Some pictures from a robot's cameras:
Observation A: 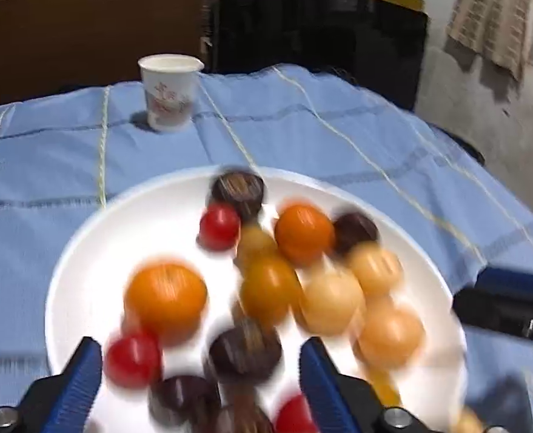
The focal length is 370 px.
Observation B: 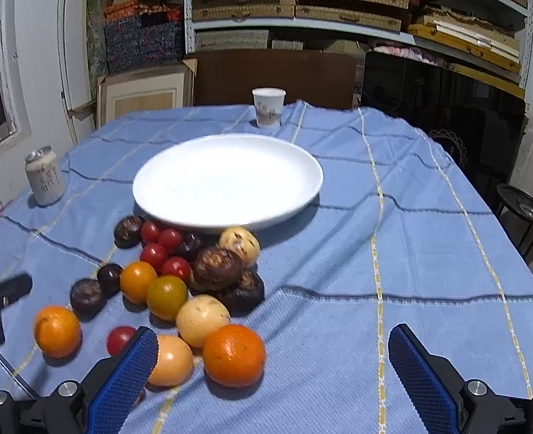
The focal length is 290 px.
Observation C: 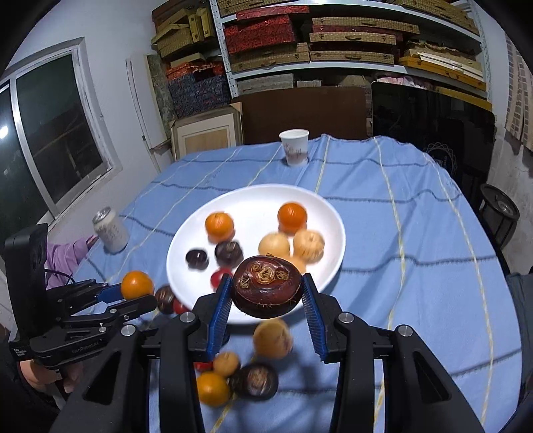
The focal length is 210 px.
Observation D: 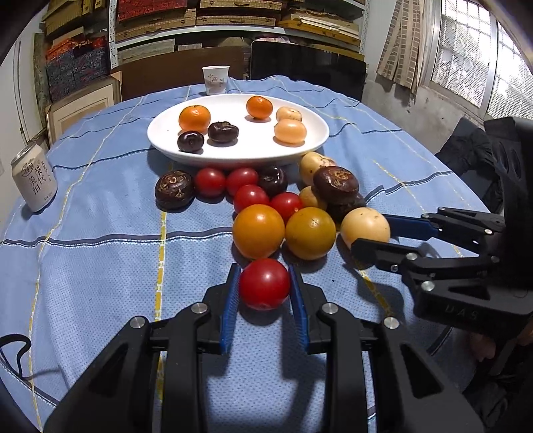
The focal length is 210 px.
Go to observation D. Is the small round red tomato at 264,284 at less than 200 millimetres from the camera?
Yes.
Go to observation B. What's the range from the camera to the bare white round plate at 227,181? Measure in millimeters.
412 millimetres.
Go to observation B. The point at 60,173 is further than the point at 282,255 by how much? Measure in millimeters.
103 millimetres.
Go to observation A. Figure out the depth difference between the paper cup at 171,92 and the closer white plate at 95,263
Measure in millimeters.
180 millimetres.
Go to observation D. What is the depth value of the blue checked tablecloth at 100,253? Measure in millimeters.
138 millimetres.
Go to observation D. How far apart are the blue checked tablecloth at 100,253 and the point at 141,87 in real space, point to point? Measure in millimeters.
1346 millimetres.
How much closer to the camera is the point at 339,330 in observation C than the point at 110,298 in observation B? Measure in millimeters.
175 millimetres.
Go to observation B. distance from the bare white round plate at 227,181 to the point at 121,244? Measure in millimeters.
175 millimetres.
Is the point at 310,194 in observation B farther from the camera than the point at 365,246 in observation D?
Yes.
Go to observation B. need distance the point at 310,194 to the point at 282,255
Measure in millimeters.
85 millimetres.
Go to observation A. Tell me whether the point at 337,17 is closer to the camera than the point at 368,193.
No.
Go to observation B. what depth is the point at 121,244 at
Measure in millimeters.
305 millimetres.
